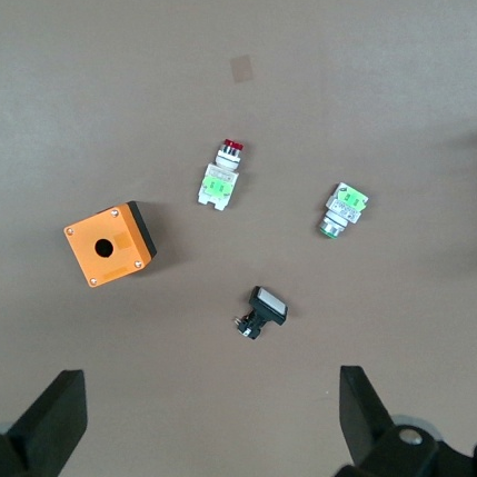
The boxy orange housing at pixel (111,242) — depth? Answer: 0.489 metres.
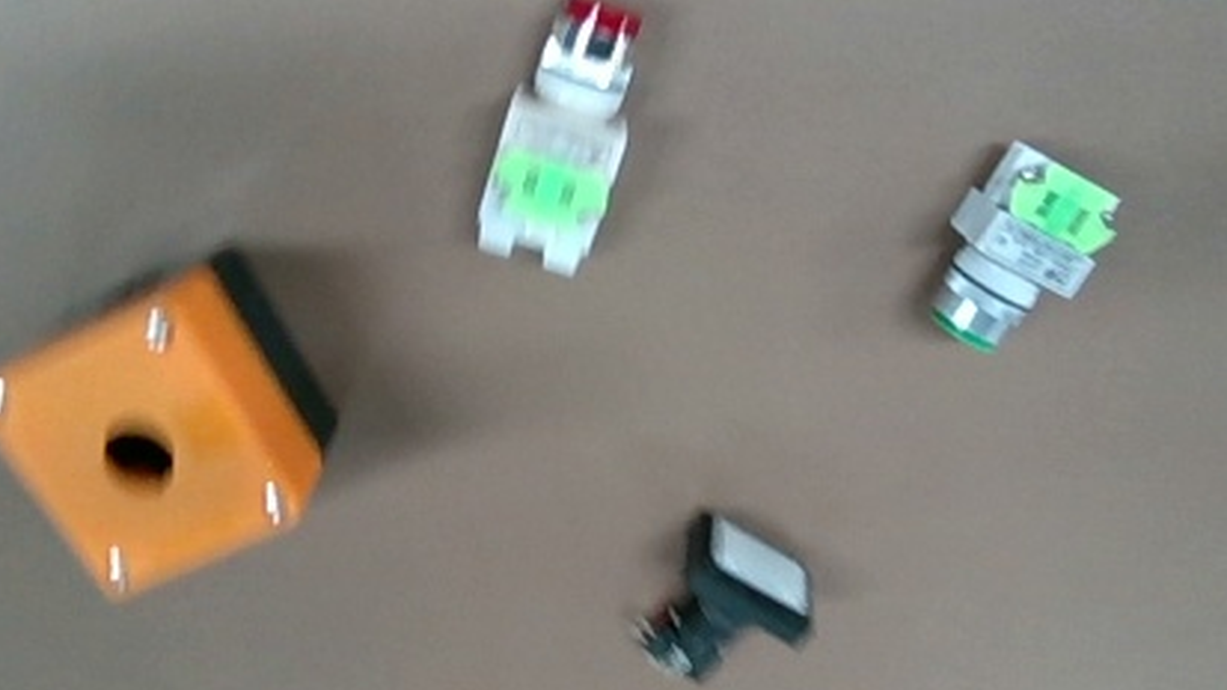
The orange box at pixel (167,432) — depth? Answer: 0.340 metres.
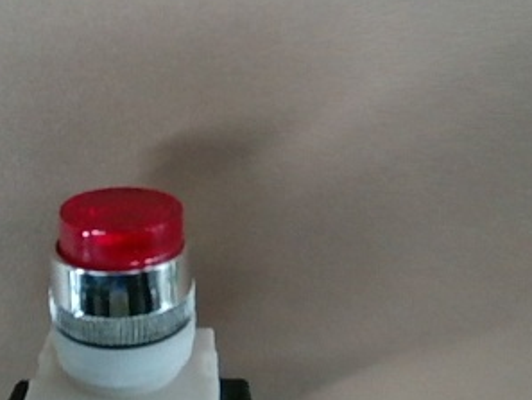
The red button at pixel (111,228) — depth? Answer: 0.128 metres.
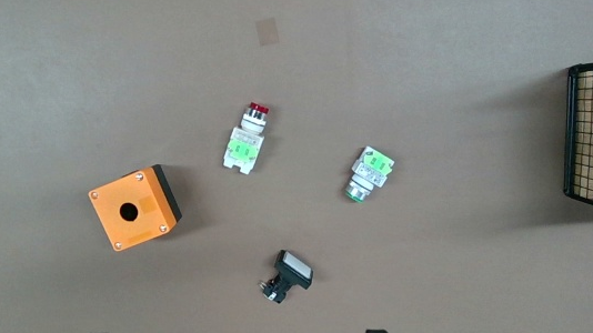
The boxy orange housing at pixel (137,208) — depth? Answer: 0.494 metres.
